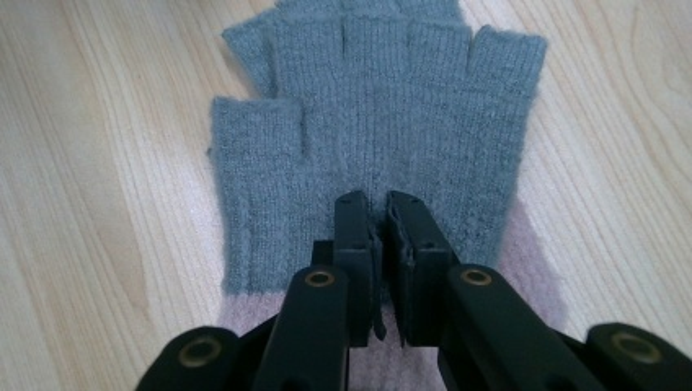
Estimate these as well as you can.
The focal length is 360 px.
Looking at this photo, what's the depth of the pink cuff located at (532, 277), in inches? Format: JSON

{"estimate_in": 5.5}

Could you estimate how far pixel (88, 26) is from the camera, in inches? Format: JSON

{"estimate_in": 5.7}

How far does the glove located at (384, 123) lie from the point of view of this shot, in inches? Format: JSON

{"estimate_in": 4.2}

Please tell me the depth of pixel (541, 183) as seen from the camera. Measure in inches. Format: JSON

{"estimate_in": 5.6}

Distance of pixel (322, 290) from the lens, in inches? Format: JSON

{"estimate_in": 2.5}

